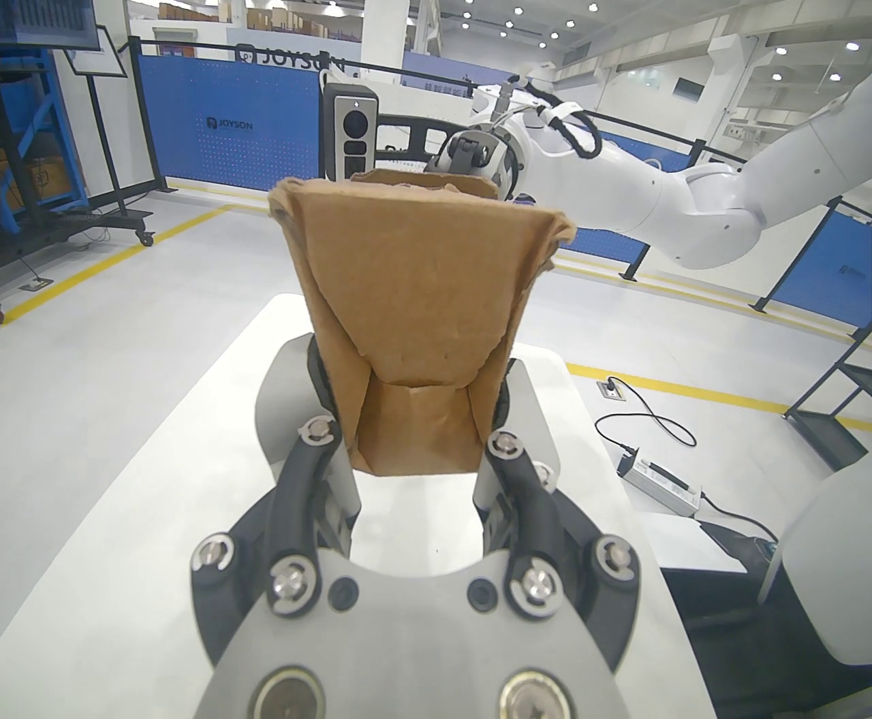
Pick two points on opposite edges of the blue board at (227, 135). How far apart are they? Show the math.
Real span: about 91.0 cm
Opposite edges: (223, 183), (234, 62)
Apparent span = sqrt((234 - 223)^2 + (183 - 62)^2) = 121 px
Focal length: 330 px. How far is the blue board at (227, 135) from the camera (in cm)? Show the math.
Depth = focal length * real span / apparent span = 330 * 91.0 / 121 = 248.2 cm
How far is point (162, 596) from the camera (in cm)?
24.8
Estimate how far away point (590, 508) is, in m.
0.398
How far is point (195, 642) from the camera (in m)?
0.230
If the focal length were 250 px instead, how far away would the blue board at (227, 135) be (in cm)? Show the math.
Depth = focal length * real span / apparent span = 250 * 91.0 / 121 = 188.0 cm
